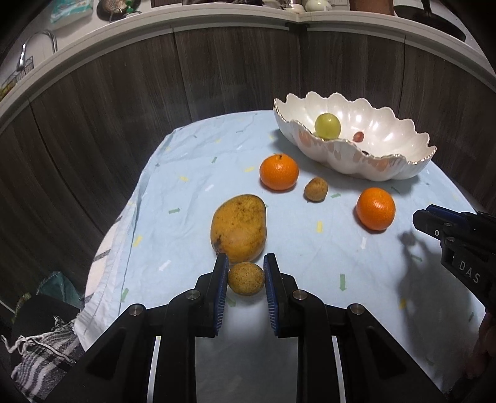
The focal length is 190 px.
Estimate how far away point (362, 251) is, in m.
0.152
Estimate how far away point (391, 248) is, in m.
0.148
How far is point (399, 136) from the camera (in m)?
0.259
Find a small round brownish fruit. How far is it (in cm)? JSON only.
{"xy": [245, 278], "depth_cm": 10.2}
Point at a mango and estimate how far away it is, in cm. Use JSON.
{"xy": [238, 228], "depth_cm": 14.5}
